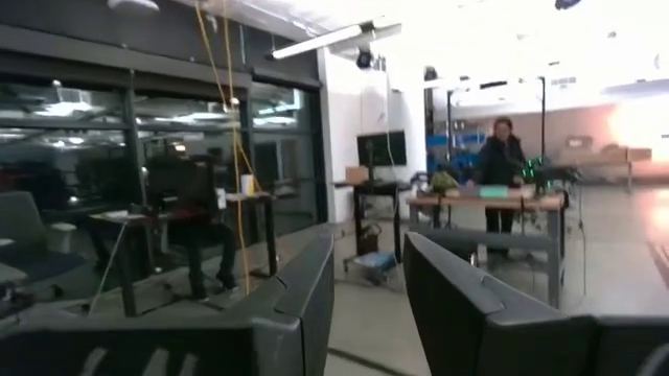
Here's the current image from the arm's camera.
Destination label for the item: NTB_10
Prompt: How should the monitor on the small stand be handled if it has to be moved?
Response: Hold it by its edges, not the screen.

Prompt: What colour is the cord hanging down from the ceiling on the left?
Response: The hanging cord is yellow-orange.

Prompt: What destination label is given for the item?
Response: The label is NTB_10.

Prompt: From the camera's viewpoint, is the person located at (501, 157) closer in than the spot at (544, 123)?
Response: yes

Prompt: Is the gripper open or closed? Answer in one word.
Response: Open

